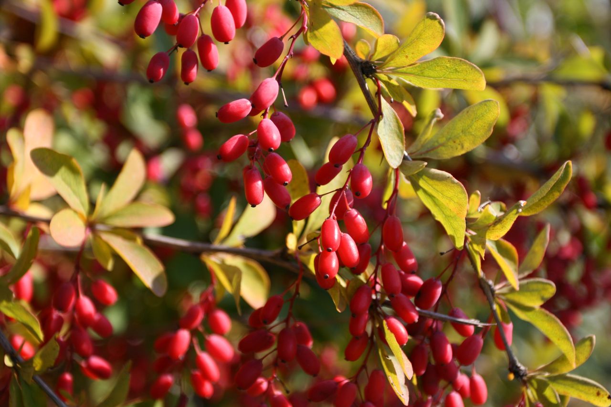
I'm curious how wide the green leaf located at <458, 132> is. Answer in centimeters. About 1.3 centimeters, judging by the image.
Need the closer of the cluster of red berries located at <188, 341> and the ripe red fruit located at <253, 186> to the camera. I'd say the ripe red fruit.
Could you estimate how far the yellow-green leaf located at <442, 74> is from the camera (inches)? About 8.7 inches from the camera.
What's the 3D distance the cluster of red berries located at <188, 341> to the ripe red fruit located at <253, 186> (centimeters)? Somewhere around 7.3 centimeters.
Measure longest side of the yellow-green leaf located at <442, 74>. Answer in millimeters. I make the yellow-green leaf located at <442, 74> about 26 millimeters.
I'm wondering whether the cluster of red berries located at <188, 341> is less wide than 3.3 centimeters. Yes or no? yes
